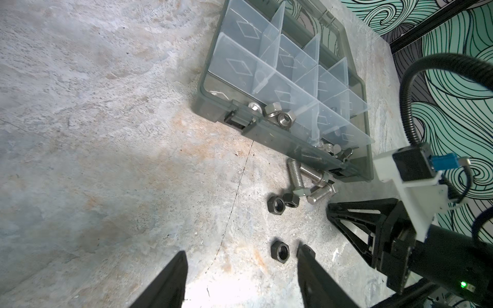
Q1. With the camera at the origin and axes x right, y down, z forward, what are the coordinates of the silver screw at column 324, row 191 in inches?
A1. 4.9, 1.9, 10.4

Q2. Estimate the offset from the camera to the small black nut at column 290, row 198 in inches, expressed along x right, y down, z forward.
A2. 2.5, 1.9, 8.9

